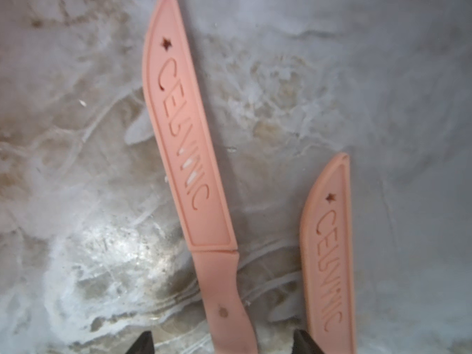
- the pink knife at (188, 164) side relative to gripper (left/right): left
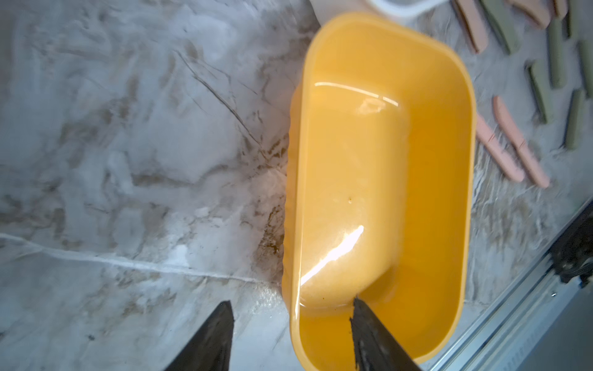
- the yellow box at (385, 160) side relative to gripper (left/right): right
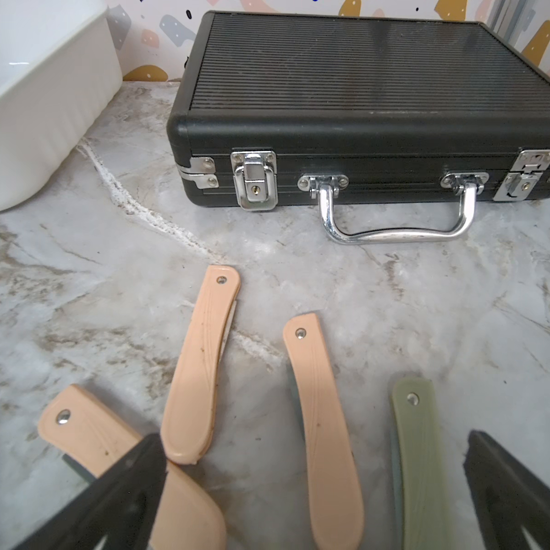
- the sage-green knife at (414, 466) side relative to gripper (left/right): right
